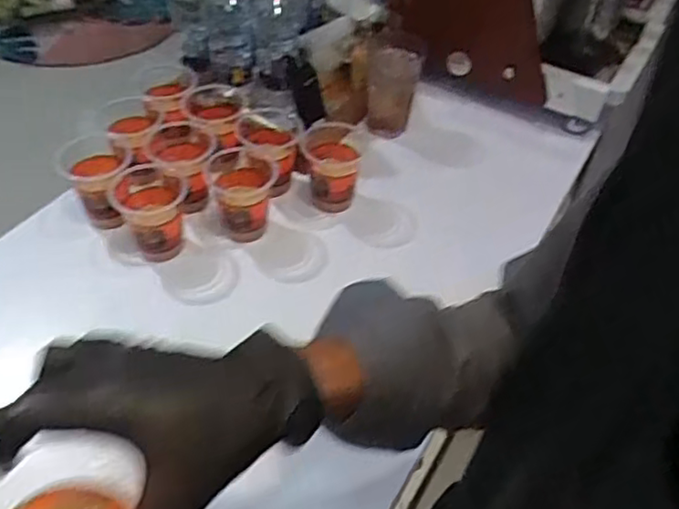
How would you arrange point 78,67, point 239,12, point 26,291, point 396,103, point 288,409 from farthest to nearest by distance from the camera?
point 78,67 → point 396,103 → point 239,12 → point 26,291 → point 288,409

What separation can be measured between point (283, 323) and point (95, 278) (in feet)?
0.773

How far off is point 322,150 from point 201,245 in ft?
0.686

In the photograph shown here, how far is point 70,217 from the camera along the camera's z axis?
84.1 cm

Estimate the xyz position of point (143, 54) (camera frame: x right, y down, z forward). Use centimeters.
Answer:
(-80.8, -82.7, 266.6)

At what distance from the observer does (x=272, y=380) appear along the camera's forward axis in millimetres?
342

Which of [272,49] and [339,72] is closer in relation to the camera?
[272,49]

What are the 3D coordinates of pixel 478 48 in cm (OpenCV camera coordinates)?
(22.4, -33.2, 104.1)

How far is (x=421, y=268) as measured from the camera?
0.870 metres

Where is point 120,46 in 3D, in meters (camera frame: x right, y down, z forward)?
(-0.872, -0.829, 2.566)

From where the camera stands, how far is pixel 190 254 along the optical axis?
83.1 centimetres

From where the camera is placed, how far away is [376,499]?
63.3cm

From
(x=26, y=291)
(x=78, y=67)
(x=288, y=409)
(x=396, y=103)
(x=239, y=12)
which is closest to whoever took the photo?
(x=288, y=409)

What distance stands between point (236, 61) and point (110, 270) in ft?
1.118

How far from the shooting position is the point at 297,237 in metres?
0.861

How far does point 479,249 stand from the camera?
89.1 cm

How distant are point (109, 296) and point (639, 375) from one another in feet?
2.046

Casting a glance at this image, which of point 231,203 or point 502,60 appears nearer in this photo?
point 231,203

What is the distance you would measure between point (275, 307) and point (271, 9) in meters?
0.398

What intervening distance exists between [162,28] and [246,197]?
211.3cm

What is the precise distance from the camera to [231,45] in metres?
0.884

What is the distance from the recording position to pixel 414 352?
41.5 cm

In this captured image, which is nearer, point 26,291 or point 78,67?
point 26,291
